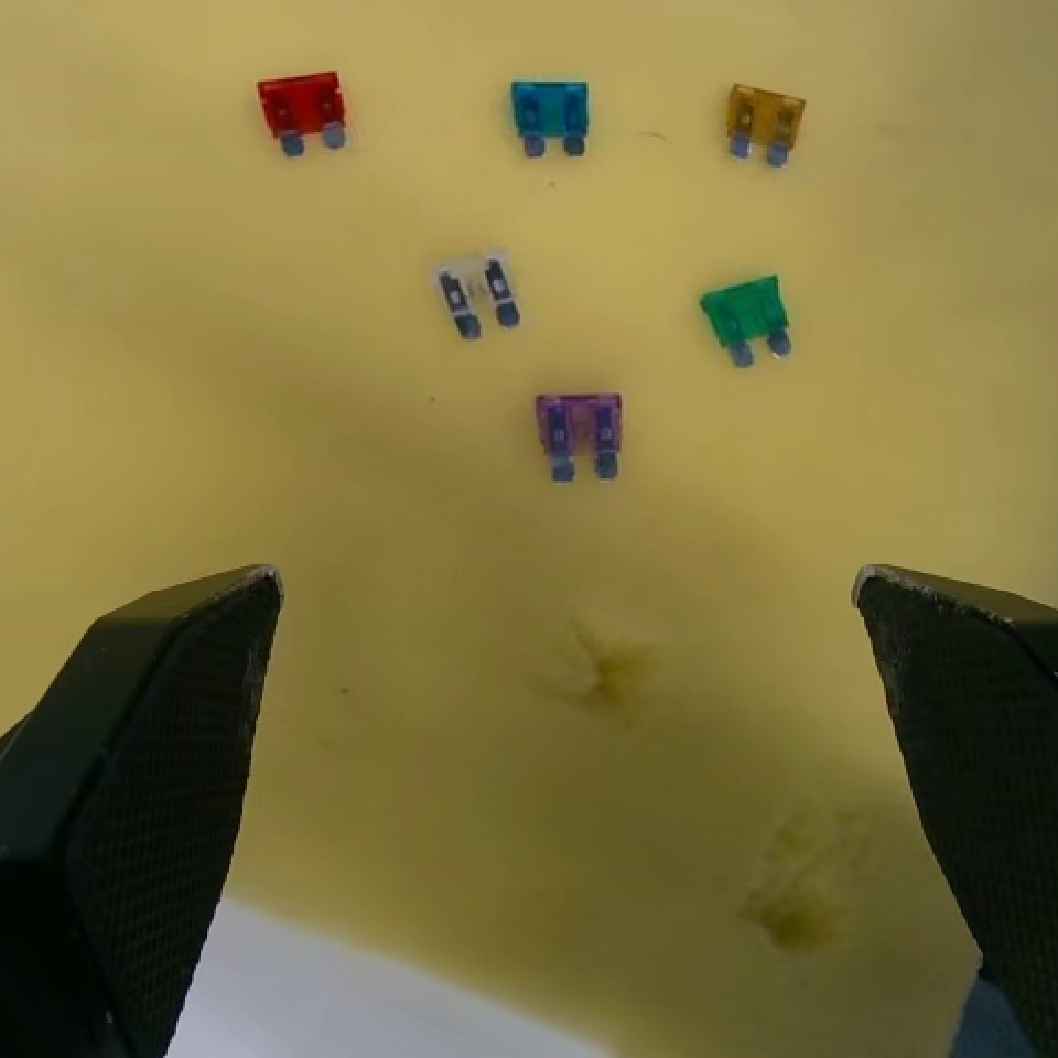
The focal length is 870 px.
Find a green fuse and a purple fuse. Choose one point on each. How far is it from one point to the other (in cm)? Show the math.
Green fuse: pixel (746, 309), depth ≈ 19.8 cm
Purple fuse: pixel (580, 424), depth ≈ 18.8 cm
Offset in the image plane ≈ 4.8 cm
Depth offset = 19.8 − 18.8 = 1.0 cm
Straight-line distance = √(offset in the image plane² + depth offset²) = √(4.8² + 1.0²) = 4.9 cm
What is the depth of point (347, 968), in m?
0.155
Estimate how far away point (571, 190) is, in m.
0.205
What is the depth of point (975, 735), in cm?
8.0
